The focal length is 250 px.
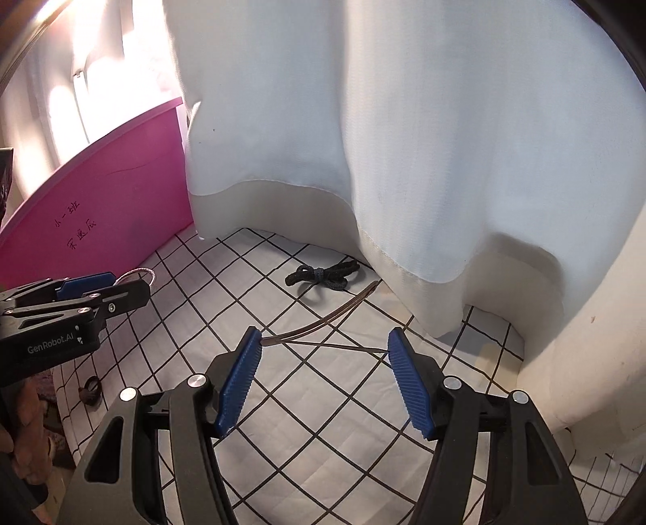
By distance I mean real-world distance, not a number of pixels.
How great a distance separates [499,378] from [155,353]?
320mm

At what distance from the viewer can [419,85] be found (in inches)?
3.06

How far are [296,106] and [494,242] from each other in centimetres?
20.3

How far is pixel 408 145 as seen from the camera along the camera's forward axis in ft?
0.34

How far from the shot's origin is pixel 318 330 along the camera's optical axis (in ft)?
0.69

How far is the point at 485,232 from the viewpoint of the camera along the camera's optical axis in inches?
6.01

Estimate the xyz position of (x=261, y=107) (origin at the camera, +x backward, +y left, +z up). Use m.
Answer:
(-0.199, 0.062, 0.165)

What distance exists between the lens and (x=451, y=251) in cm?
13.4

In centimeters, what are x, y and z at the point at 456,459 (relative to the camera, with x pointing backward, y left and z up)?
(-4.3, -3.3, -4.6)

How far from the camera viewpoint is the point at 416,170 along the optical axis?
10.9 cm

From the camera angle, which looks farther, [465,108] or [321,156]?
[321,156]

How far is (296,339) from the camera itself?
0.671 ft

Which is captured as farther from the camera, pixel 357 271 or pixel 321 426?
pixel 357 271

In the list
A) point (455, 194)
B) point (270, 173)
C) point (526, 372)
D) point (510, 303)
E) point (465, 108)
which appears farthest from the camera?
point (270, 173)

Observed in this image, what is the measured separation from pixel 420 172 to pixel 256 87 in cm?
18.5

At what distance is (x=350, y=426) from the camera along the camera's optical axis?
0.506 feet

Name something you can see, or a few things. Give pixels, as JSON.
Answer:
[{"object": "thin brown cord necklace", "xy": [323, 320]}, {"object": "bangle", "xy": [135, 274]}, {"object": "black knotted cord", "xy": [323, 276]}, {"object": "white wall", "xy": [586, 343]}]

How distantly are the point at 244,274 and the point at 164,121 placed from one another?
0.22 m
